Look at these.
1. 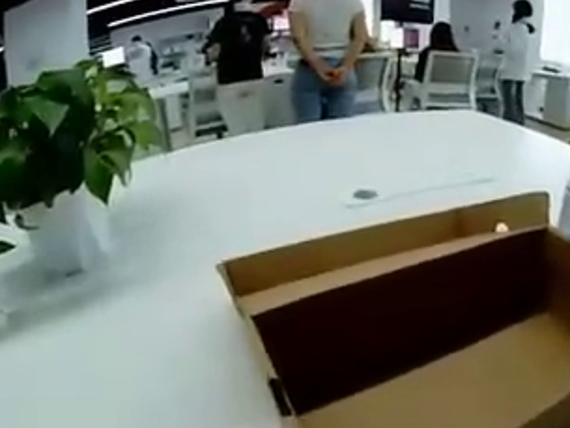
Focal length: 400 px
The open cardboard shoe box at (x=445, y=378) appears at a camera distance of 28 cm.
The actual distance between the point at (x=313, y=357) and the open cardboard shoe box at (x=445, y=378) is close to 11 cm.
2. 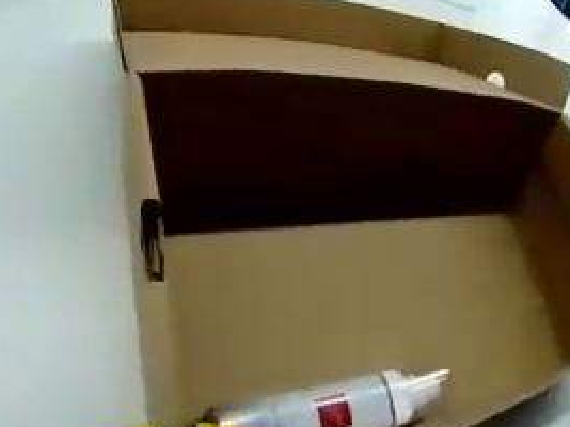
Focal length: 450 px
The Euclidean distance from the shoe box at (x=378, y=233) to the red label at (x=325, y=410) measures 12 cm.
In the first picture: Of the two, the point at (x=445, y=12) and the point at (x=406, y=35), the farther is the point at (x=445, y=12).
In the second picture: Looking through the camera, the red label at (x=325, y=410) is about 18 cm away.
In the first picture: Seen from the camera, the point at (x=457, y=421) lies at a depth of 24 cm.
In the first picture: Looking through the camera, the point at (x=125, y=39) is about 596 cm away.
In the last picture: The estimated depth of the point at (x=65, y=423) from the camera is 16 cm.
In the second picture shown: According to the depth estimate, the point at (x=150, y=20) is 29 cm from the camera.
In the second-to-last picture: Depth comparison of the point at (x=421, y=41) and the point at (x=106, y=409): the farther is the point at (x=421, y=41).
